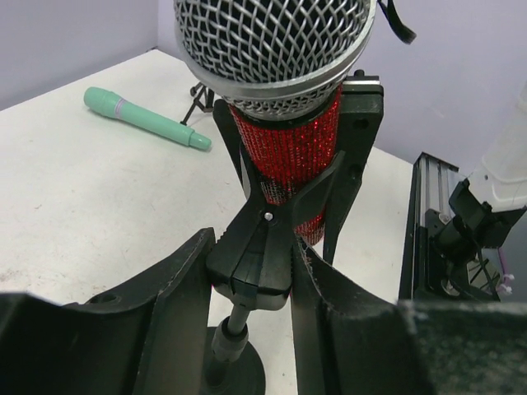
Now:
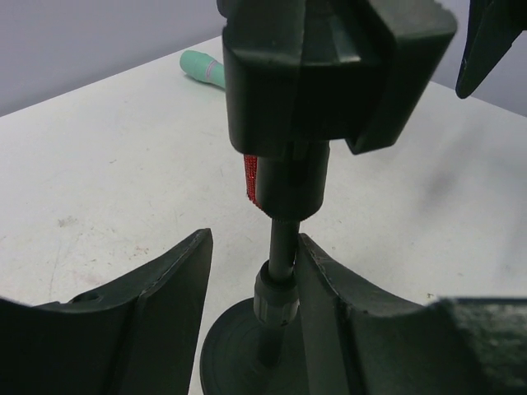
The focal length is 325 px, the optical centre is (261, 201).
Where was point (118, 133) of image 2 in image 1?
[35, 176]
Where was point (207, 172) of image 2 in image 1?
[140, 208]
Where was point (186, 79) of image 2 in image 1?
[90, 114]
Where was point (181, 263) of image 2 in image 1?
on the gripper
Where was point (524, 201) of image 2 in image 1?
[371, 205]
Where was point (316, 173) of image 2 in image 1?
moved
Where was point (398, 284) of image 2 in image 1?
hidden
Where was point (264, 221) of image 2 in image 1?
hidden
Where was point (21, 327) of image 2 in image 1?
on the gripper
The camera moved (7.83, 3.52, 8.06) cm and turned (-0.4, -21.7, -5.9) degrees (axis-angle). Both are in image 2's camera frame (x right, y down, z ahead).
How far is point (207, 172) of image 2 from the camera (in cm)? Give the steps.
Match in image 1: (140, 208)
Lens distortion: small
With the camera's turn undone = (140, 208) rotated by (0.4, 21.7, 5.9) degrees = (268, 200)
Disparity in x = 268 - 207 = 61 px
Pixels from centre = 268 - 261 = 7 px
Depth = (focal length × move right - pixels from centre × move ahead) / disparity = (325 × 7.83 - 7 × 8.06) / 61 = (2544.75 - 56.42) / 61 = 2488.33 / 61 = 40.8 cm
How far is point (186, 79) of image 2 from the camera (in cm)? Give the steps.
Match in image 1: (90, 114)
Lens distortion: small
With the camera's turn undone = (90, 114) rotated by (0.4, 21.7, 5.9) degrees = (235, 112)
Disparity in x = 235 - 186 = 49 px
Pixels from centre = 235 - 261 = -26 px
Depth = (focal length × move right - pixels from centre × move ahead) / disparity = (325 × 7.83 - (-26) × 8.06) / 49 = (2544.75 - (-209.56)) / 49 = 2754.31 / 49 = 56.2 cm
